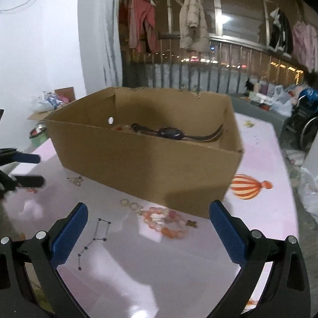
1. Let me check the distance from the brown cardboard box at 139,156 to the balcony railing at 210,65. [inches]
approx. 89.6 inches
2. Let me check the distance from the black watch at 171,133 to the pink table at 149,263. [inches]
approx. 10.9 inches
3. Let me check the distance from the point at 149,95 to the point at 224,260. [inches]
approx. 13.9 inches
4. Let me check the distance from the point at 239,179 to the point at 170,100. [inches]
approx. 8.8 inches
